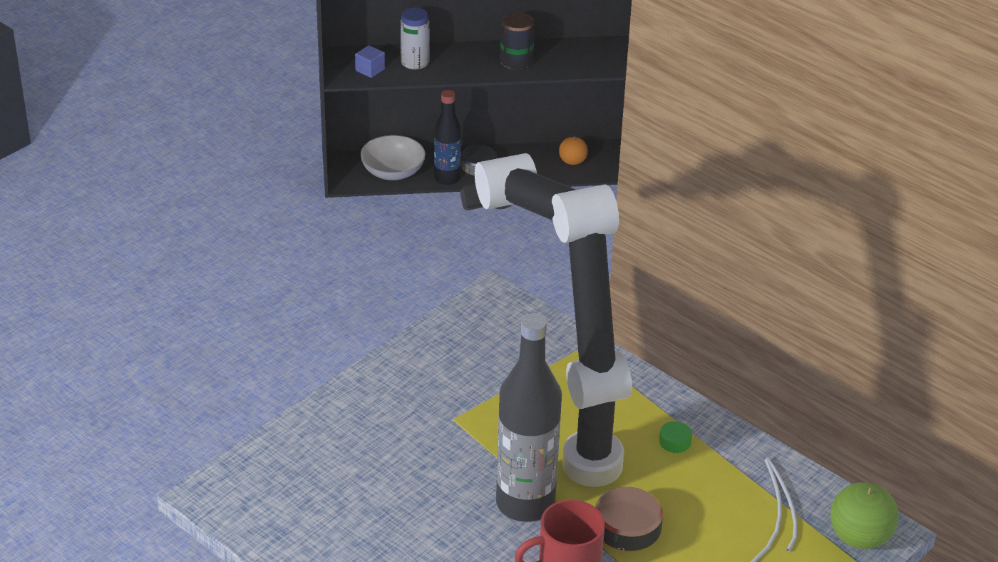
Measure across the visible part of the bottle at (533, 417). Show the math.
Physical size ≈ 7.4 cm
Edge pixels: (499, 416), (559, 418)
Size in the image = √((559 - 499)² + (418 - 416)²) = 60 px
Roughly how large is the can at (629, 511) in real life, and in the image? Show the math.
Physical size ≈ 8.5 cm
Edge pixels: (624, 487), (638, 550)
Size in the image = √((638 - 624)² + (550 - 487)²) = 65 px
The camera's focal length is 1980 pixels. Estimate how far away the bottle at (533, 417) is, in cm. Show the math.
Depth = focal length · physical size / size in the image = 1980 · 7.4 / 60 = 244.2 cm
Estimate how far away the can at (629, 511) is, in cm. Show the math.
Depth = focal length · physical size / size in the image = 1980 · 8.5 / 65 = 258.9 cm
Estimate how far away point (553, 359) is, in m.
2.73
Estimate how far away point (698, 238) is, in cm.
300.4
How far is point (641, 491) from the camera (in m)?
2.49
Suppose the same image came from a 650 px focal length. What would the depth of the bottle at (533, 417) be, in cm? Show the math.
Depth = focal length · physical size / size in the image = 650 · 7.4 / 60 = 80.2 cm
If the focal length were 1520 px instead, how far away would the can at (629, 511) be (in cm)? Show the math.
Depth = focal length · physical size / size in the image = 1520 · 8.5 / 65 = 198.8 cm
